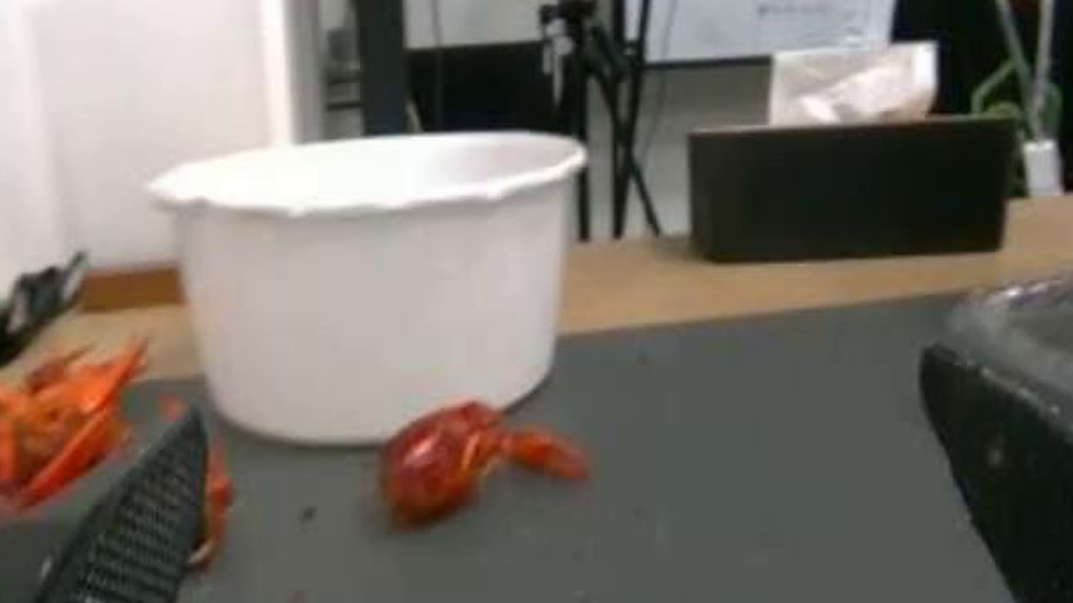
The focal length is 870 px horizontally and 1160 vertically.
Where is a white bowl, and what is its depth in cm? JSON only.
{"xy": [373, 281], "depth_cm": 37.0}
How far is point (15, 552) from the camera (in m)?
0.087
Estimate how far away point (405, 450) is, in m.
0.324
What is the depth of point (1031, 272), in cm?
58.8
